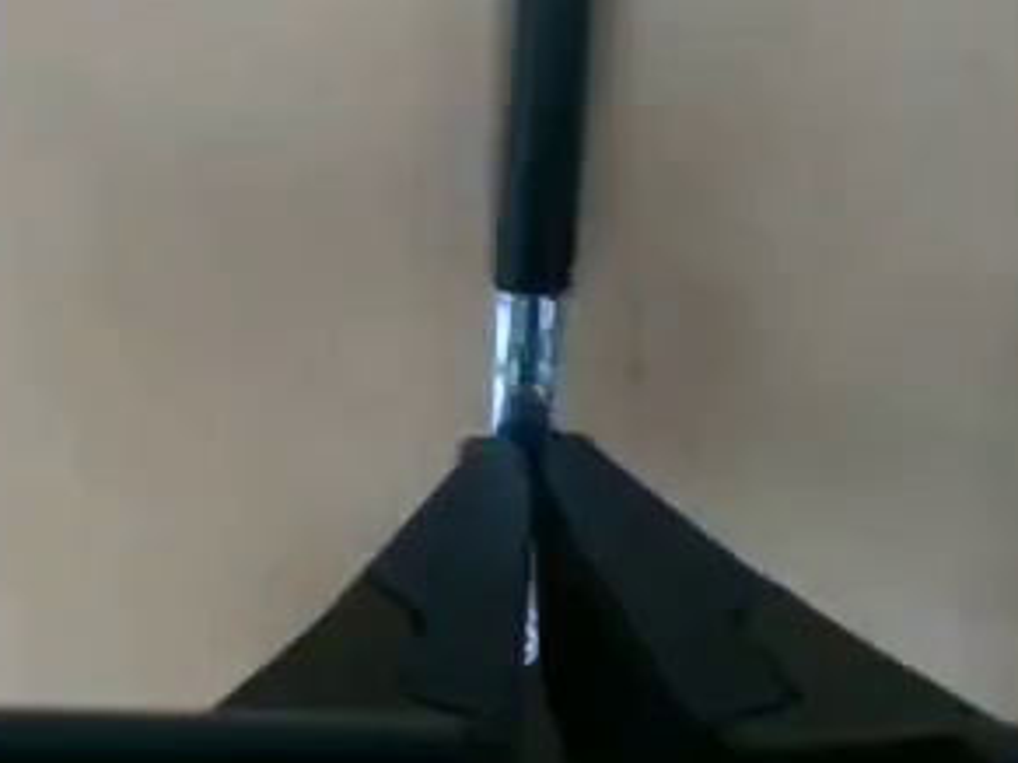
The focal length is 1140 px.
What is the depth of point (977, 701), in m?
0.107
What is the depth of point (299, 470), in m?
0.122
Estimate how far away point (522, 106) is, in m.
0.102
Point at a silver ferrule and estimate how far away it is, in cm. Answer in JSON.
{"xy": [526, 316], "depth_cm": 10.9}
